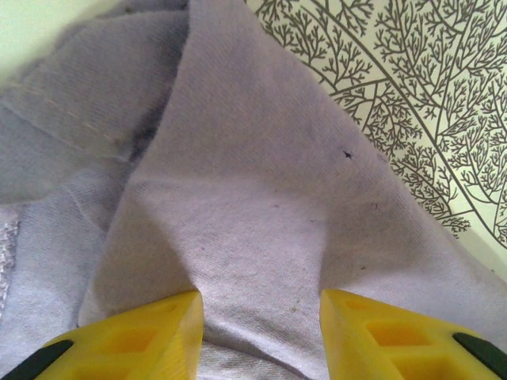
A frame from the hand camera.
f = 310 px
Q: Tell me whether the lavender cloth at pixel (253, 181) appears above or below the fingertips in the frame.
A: above
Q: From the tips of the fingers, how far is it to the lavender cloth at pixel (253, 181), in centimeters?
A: 4.2 cm
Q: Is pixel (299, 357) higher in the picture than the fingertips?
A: no
